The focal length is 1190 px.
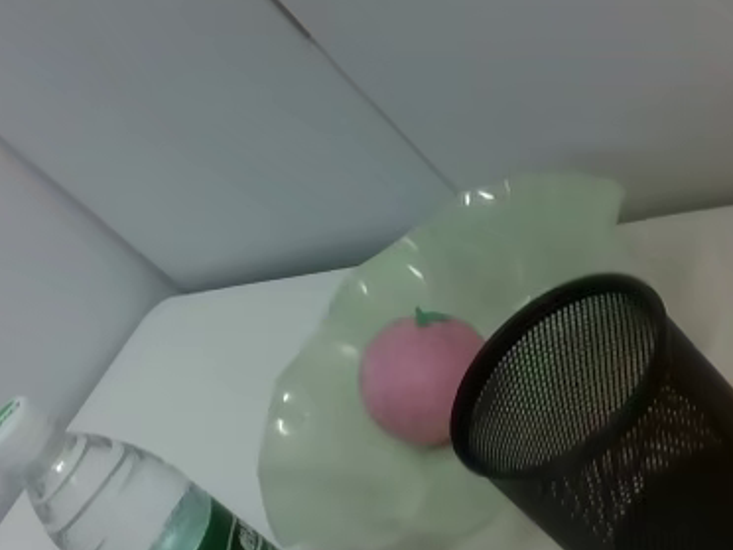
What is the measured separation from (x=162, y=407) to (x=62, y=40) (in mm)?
266

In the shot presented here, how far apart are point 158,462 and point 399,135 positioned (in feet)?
0.789

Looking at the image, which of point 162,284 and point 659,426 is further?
point 162,284

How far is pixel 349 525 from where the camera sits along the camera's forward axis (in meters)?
0.523

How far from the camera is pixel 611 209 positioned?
0.534 m

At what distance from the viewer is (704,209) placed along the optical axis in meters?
0.581

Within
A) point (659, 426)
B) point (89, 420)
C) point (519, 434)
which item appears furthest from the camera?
point (89, 420)

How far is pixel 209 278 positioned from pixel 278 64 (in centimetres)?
33.9

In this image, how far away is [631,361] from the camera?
0.406 meters

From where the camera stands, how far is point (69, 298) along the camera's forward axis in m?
0.986

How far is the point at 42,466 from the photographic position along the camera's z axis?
19.46 inches

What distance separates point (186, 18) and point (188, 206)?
0.743 feet

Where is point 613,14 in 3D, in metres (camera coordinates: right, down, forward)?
(0.104, -0.109, 0.510)

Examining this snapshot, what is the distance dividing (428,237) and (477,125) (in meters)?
0.063

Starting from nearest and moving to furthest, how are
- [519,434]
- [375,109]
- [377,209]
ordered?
[519,434]
[375,109]
[377,209]

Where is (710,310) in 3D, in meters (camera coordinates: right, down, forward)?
(0.148, 0.016, 0.520)

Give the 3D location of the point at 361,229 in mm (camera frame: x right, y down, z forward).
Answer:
(-3, -30, 779)

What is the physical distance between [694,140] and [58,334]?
1.969 ft

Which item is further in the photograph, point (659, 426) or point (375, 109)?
point (375, 109)

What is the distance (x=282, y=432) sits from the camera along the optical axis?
1.985ft

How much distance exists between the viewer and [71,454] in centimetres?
50.1

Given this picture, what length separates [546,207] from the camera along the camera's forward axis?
0.577 m

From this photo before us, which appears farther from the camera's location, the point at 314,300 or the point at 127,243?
the point at 127,243
